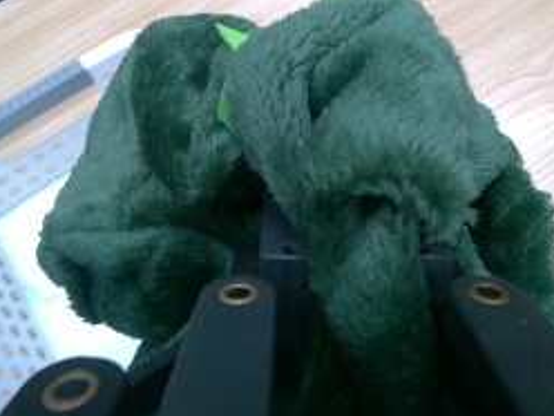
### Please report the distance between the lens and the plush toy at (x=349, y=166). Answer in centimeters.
8.0 cm

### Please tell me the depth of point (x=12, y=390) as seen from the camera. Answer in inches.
9.9 in

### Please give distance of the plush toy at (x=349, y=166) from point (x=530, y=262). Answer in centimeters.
4.9 cm

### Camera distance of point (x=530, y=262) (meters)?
0.100 m

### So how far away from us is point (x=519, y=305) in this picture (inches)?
2.8 in

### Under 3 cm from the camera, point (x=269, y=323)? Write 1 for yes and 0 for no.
0

